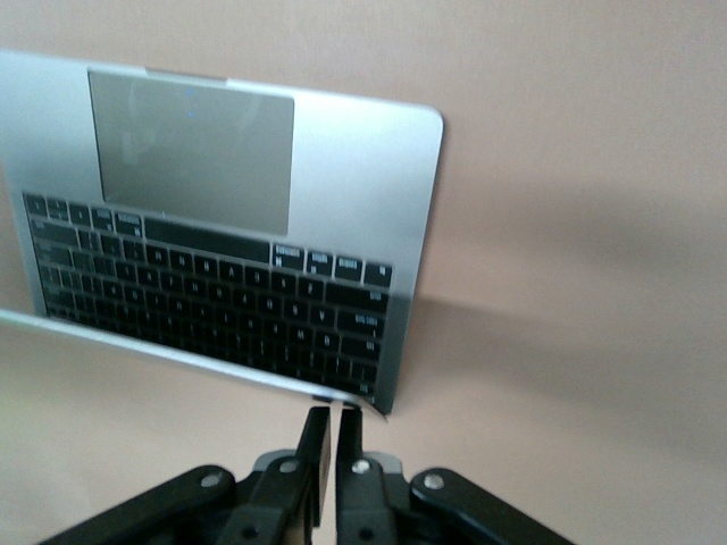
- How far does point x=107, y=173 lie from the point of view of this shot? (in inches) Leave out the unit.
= 11.6
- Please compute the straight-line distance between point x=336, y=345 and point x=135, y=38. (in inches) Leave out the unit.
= 9.0
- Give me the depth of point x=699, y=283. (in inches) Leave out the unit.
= 9.5
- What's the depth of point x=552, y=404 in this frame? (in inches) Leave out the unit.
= 11.4
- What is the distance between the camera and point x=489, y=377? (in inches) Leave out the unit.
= 11.5
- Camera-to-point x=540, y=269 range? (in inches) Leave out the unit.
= 10.2
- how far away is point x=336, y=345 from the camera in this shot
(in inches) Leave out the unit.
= 11.9
